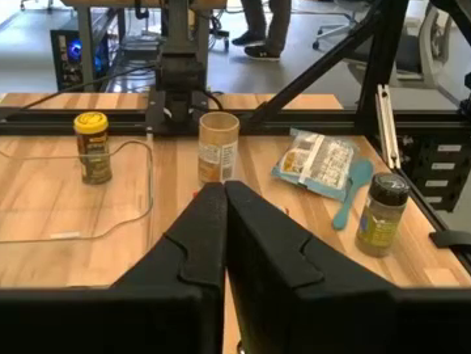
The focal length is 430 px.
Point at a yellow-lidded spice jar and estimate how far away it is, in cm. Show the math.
Position in the image: (92, 121)
Edges: (90, 111), (94, 183)
Size in pixels = sqrt((94 - 90)^2 + (183 - 111)^2) = 72 px
Physical size ≈ 11.6 cm
Depth = focal length * physical size / size in pixels = 430 * 11.6 / 72 = 69.3 cm
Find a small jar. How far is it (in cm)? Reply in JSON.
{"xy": [389, 186], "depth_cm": 50.6}
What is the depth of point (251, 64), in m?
3.278
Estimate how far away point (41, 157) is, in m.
0.741
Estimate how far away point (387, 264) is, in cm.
53.8
